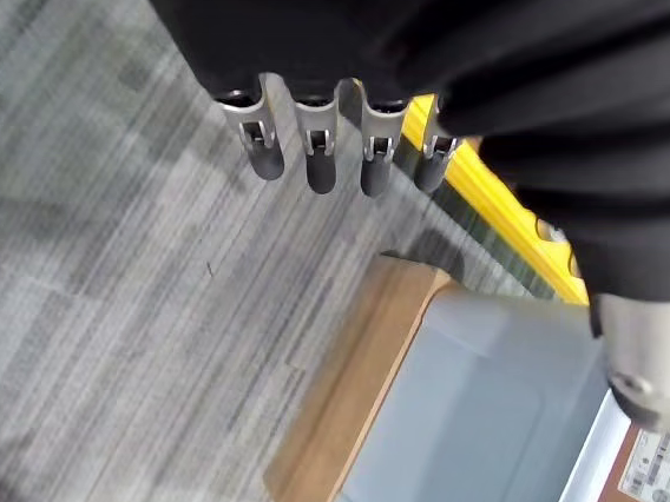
Estimate, in the real 3D scene, the distance from the spot at x=136, y=195 to the spot at x=256, y=410. (in centimetres) Reply in plain English. Answer: Best guess: 40.9 centimetres.
For this image, is the camera closer to the spot at x=168, y=202 or not, when compared with the spot at x=454, y=117? (Y/N) Answer: N.
In terms of distance from the camera, by what margin does the spot at x=256, y=410 exceed the spot at x=136, y=195, in centimetres? Reply in plain English. Answer: 11.6 centimetres more distance.
How much distance separates the camera from the spot at x=302, y=360, in centimetres? Reply in plain English. Answer: Around 68.4 centimetres.
Estimate how far from the lens the spot at x=288, y=361 is. (in centimetres) Reply in plain English. Answer: Approximately 67.1 centimetres.
If I'm looking through this camera, how far away is the spot at x=159, y=169, in centimetres? Reply in plain English. Answer: Its depth is about 54.9 centimetres.
The spot at x=454, y=117 and the spot at x=302, y=360: distance, in centimetres? Reply in plain English. Answer: Best guess: 66.3 centimetres.
